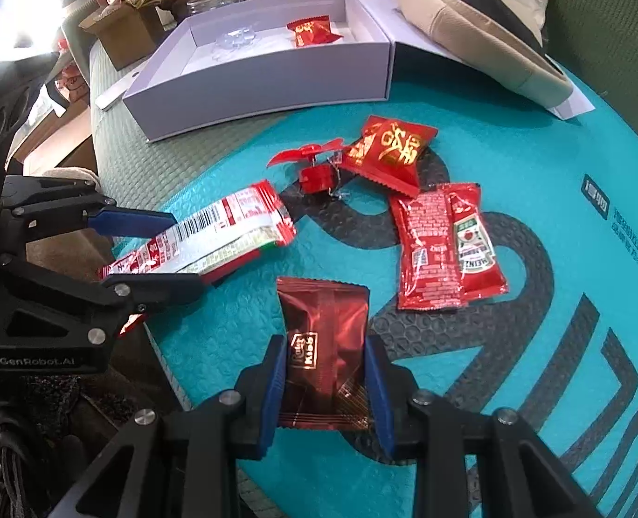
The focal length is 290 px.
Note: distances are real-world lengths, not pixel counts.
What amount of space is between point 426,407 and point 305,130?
0.659 ft

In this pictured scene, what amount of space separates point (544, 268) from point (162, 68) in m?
0.393

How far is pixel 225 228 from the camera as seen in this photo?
157 mm

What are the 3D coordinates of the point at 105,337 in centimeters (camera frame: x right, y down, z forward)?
(-7.7, 2.7, 7.9)

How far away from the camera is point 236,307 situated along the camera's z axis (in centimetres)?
15.3

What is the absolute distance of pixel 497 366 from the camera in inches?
5.09

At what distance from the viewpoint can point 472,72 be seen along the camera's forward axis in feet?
0.761

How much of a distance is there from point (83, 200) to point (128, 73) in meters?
0.358

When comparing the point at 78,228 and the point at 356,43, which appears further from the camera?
the point at 356,43

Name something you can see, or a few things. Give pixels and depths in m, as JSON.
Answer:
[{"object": "dark red foil candy wrapper", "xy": [322, 355], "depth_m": 0.113}]

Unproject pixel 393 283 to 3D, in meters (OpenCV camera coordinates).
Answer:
(0.041, 0.013, 0.154)

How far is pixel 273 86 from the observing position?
0.194m

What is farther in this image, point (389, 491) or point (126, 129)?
point (126, 129)

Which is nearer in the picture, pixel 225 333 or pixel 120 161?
pixel 225 333

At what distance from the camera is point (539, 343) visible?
0.130 m

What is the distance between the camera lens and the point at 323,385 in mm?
110

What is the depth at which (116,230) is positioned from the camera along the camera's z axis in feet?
0.462

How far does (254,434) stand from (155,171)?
22.3 centimetres
